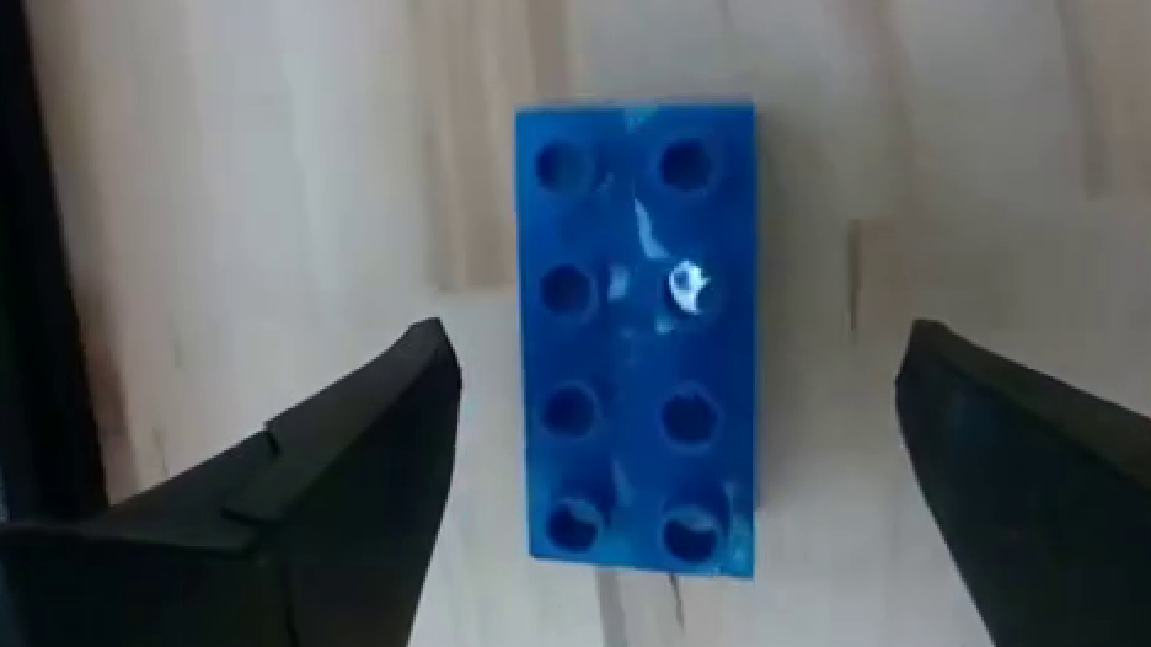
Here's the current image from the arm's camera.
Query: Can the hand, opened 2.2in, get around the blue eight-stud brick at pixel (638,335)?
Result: Yes
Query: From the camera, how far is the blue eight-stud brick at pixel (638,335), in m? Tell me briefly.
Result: The blue eight-stud brick at pixel (638,335) sits 0.109m from the camera.
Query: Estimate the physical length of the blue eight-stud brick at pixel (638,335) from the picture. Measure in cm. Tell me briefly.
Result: In real life, the blue eight-stud brick at pixel (638,335) is about 6.5cm long.
